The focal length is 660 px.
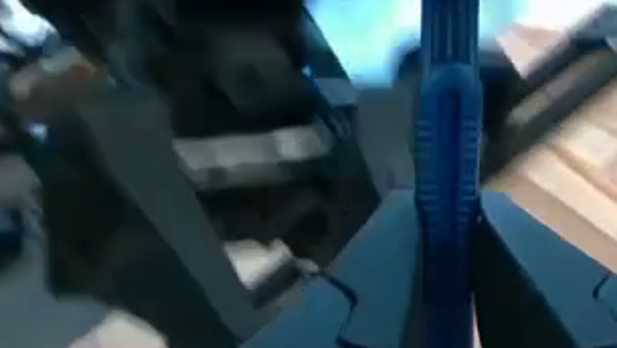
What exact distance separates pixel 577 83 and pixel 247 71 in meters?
0.489

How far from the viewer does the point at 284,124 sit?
0.209 metres

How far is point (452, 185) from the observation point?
9.0 centimetres

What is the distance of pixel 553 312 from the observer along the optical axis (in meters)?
0.067

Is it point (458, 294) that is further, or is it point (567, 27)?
point (567, 27)

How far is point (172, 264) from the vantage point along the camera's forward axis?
0.501 ft

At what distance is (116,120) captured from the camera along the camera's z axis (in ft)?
0.534

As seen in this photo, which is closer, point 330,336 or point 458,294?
point 330,336

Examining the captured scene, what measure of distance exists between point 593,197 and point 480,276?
1.570ft

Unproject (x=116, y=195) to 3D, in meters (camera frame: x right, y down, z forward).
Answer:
(-0.044, 0.005, 0.162)

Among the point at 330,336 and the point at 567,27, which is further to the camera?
the point at 567,27

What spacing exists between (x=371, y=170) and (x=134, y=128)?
0.187 ft

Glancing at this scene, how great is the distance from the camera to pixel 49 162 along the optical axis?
6.87 inches

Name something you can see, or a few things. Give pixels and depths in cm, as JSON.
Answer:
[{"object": "blue razor", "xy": [448, 19], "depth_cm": 8.4}]

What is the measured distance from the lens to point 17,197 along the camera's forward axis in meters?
0.196

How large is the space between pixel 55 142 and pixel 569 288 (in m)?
0.136

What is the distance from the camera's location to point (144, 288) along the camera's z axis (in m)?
0.164

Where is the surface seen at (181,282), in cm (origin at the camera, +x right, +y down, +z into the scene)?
(-2.7, 2.3, 15.2)
